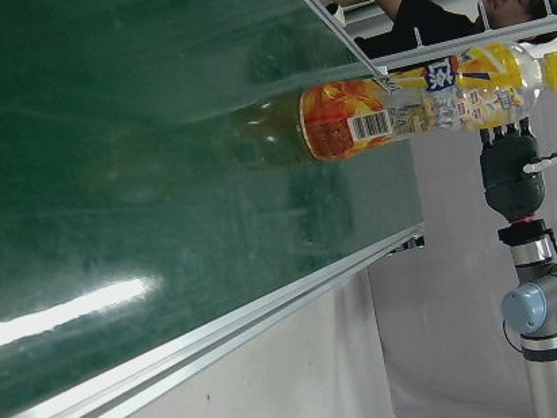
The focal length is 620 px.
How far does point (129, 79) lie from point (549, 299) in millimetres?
937

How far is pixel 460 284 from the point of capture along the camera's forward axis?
5.054 feet

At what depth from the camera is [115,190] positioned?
24.9 centimetres

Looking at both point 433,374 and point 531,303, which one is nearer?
point 531,303

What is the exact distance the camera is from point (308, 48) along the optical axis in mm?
585

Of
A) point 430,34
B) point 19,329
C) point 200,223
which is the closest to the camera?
point 19,329

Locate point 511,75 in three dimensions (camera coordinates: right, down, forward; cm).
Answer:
(20.1, -11.6, 52.3)

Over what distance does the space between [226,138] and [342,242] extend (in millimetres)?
248

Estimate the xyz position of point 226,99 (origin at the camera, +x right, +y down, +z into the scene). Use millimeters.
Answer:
(-31, -65, 376)

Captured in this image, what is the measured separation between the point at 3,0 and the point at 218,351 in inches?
6.88

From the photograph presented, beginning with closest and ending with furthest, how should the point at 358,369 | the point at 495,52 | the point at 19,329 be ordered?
the point at 19,329, the point at 495,52, the point at 358,369

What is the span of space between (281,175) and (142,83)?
179 mm

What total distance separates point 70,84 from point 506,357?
1.48 meters

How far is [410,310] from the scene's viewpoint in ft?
5.19

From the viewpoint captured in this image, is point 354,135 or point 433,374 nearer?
point 354,135

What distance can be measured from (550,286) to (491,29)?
0.79 m

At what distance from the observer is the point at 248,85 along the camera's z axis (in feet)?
1.36

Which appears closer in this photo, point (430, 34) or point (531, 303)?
point (531, 303)

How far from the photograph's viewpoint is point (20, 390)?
0.619ft

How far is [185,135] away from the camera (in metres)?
0.31

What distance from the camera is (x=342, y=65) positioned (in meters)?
0.75

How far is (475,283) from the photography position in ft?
5.02

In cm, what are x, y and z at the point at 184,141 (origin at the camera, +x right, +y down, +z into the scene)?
(-4.6, -3.3, 31.3)
